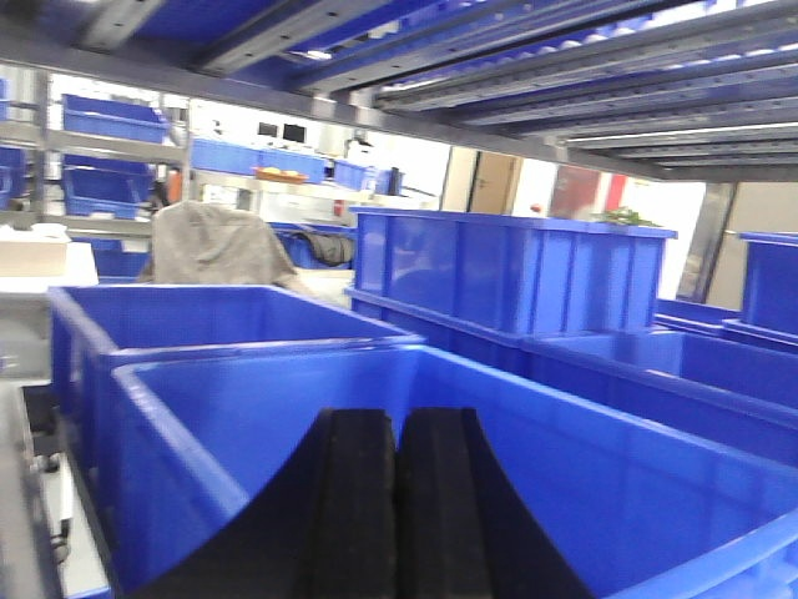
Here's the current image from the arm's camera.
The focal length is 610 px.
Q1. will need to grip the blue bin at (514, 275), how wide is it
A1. About 150 mm

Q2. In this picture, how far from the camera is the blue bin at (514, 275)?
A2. About 790 mm

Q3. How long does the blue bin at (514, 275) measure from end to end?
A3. About 489 mm

